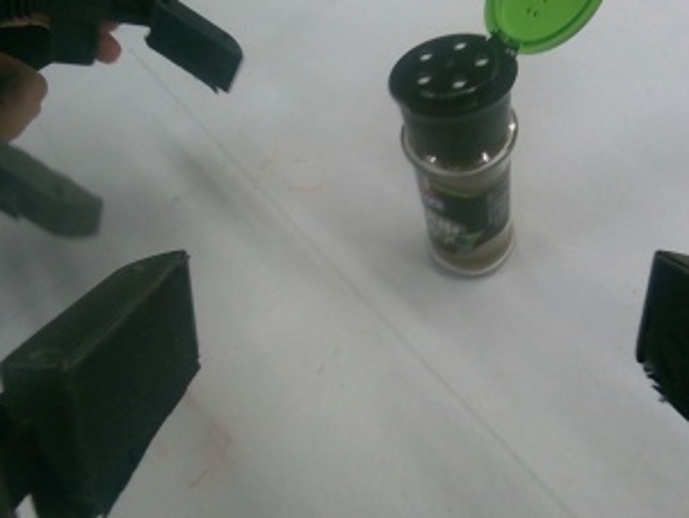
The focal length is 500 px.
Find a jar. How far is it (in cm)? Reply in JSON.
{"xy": [459, 163], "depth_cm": 16.9}
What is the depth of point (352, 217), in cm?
26.8
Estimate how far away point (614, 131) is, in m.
0.262
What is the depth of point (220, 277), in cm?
26.6
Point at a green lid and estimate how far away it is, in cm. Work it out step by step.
Location: (548, 5)
Edge pixels: (484, 12), (594, 12)
Size in pixels = 594 - 484 = 110 px
Physical size ≈ 3.5 cm
Depth = focal length × physical size / size in pixels = 500 × 3.5 / 110 = 15.9 cm
